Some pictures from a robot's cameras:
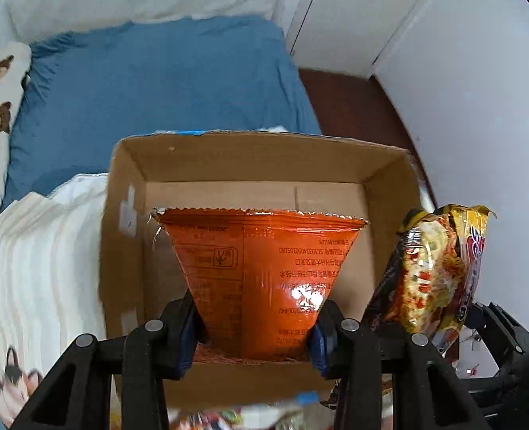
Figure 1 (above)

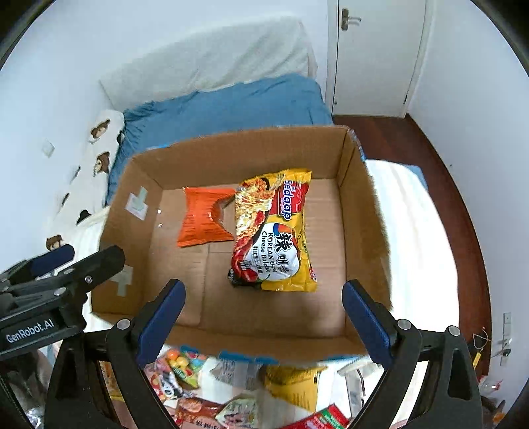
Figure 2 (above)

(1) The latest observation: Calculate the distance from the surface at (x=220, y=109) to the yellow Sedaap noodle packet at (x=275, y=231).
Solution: 122.2 cm
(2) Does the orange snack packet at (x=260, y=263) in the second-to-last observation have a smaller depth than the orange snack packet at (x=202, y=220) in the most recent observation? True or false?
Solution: true
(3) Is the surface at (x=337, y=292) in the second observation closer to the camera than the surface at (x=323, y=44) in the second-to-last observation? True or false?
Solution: true
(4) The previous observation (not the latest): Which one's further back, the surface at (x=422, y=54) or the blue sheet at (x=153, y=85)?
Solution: the surface at (x=422, y=54)
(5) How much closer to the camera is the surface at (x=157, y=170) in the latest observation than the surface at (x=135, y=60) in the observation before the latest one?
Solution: 38.7 cm
